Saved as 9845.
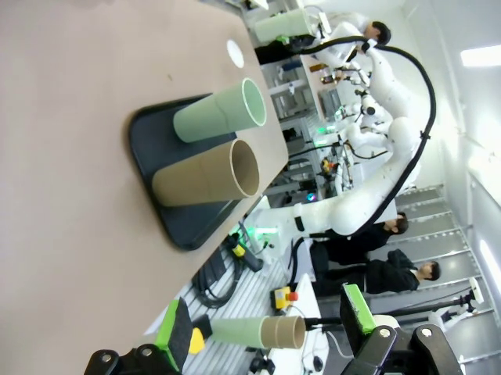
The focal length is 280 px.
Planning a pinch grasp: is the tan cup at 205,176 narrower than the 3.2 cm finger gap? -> nope
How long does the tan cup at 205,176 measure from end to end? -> 16.5 cm
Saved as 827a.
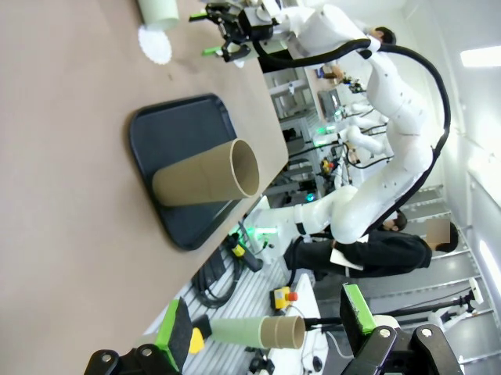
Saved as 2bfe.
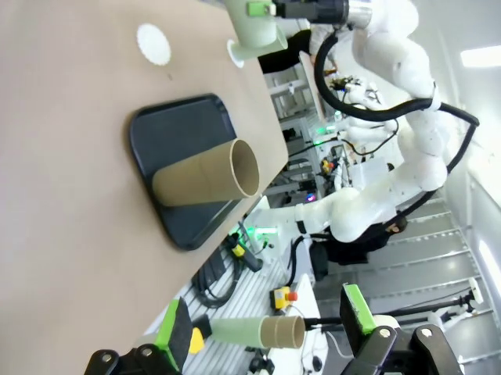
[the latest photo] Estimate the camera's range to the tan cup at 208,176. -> 36.9 cm
